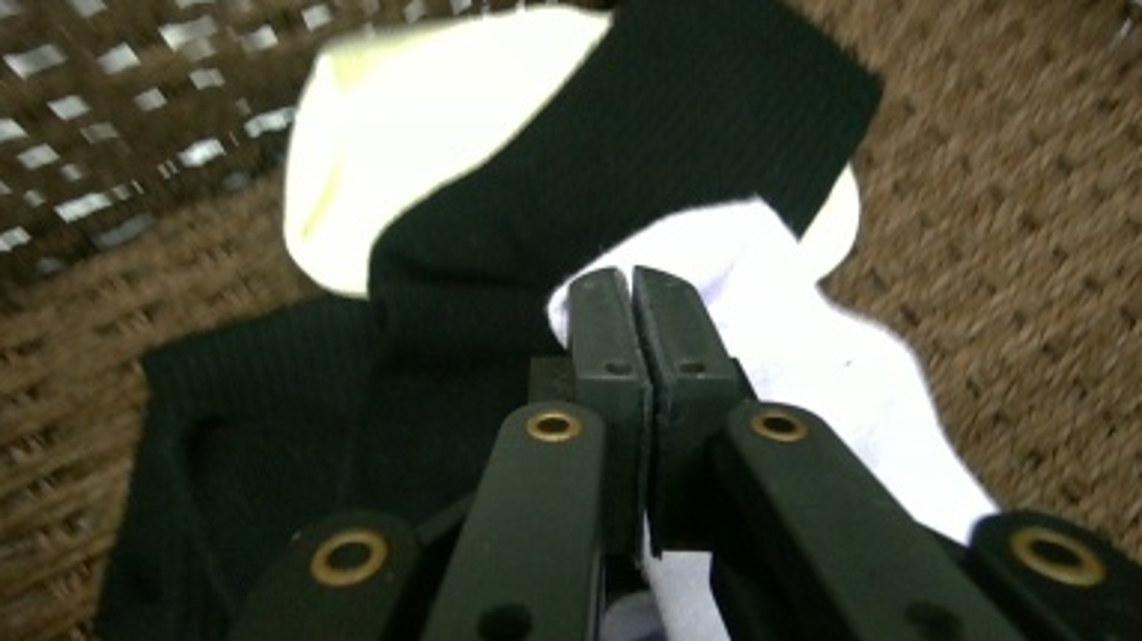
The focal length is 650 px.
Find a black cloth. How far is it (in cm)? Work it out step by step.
Position in the image: (332, 406)
Opposite edges: (107, 576), (822, 34)
Apparent size = √((822 - 107)² + (576 - 34)²) = 897 px
Actual size ≈ 22.0 cm
Depth = focal length × actual size / apparent size = 650 × 22.0 / 897 = 15.9 cm
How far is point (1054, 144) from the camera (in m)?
0.195
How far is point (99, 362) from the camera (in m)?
0.161
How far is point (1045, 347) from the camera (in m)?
0.173
